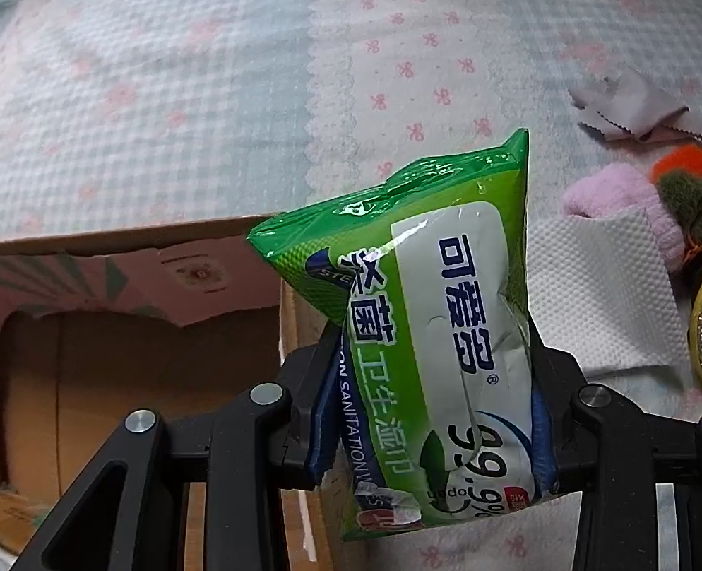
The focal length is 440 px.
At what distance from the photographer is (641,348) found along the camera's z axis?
0.215 meters

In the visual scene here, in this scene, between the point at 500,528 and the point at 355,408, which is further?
the point at 500,528

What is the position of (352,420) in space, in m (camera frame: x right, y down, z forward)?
(-0.001, 0.029, 0.091)

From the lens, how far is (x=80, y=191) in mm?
328

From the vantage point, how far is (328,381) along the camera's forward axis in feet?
0.300

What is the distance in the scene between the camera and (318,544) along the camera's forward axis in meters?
0.139

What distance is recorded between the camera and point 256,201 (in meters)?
0.296

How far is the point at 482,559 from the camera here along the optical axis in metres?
0.204

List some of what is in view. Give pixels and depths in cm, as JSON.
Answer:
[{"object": "open cardboard box", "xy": [101, 378], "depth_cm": 26.7}]

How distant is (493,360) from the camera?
81mm

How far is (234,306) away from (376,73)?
0.206 metres

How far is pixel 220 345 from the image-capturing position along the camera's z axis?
0.856ft

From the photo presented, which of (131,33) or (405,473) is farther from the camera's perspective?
(131,33)

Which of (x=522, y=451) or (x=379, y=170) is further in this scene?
(x=379, y=170)

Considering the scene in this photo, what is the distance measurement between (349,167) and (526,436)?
0.243 m

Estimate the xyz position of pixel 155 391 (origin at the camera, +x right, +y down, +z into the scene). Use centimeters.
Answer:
(-12.9, 7.3, 25.9)

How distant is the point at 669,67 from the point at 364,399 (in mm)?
383

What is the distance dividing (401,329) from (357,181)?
0.218m
